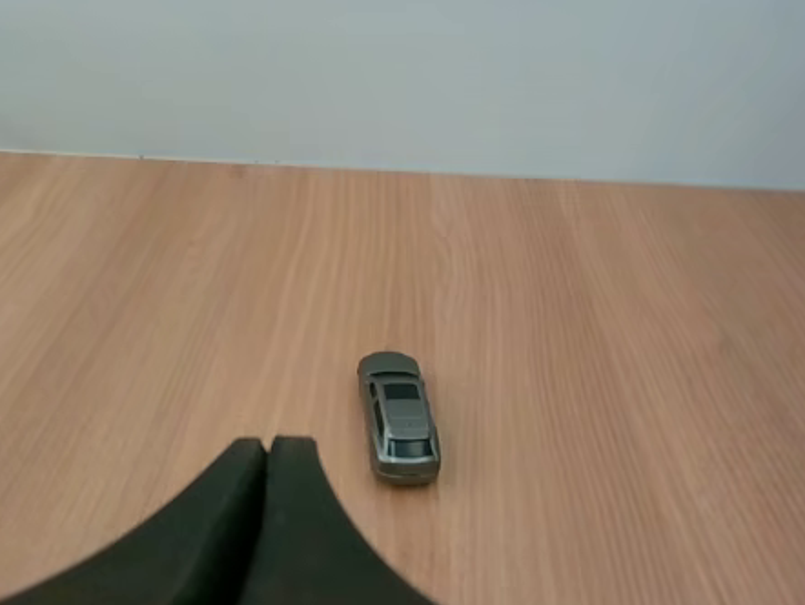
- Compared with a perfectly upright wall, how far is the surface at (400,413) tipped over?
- ~86 degrees
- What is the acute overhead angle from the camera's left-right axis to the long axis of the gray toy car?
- ~79 degrees
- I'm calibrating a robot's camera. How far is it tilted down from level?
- ~38 degrees
